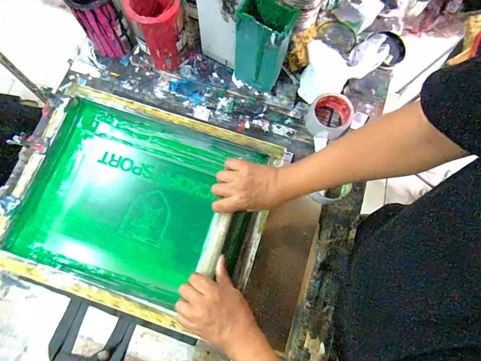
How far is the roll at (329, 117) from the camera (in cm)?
63.0
